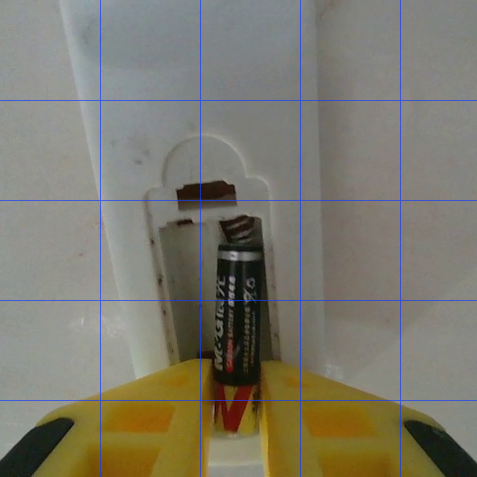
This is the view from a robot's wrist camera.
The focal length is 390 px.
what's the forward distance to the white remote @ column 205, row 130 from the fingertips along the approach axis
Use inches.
0.4 inches
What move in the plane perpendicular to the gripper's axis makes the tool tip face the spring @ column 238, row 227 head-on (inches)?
right: 0.0 inches, then up: 1.5 inches
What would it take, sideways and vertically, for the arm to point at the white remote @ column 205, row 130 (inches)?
left: 0.3 inches, then up: 2.2 inches
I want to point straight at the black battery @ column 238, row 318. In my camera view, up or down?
up
